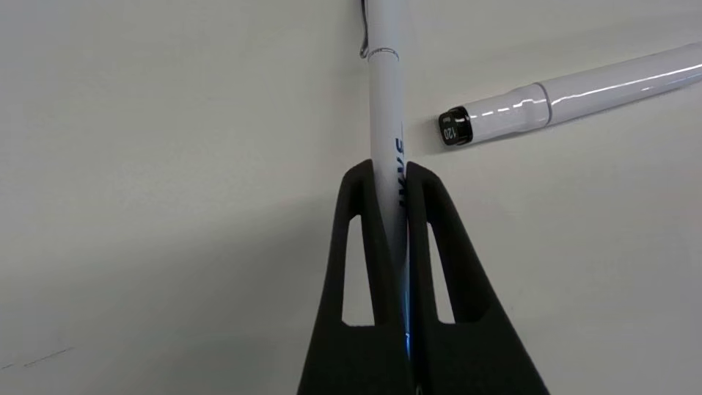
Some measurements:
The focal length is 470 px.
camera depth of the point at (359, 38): 0.162m.
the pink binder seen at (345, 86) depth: Not in frame.
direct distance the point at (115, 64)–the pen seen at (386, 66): 0.080m.
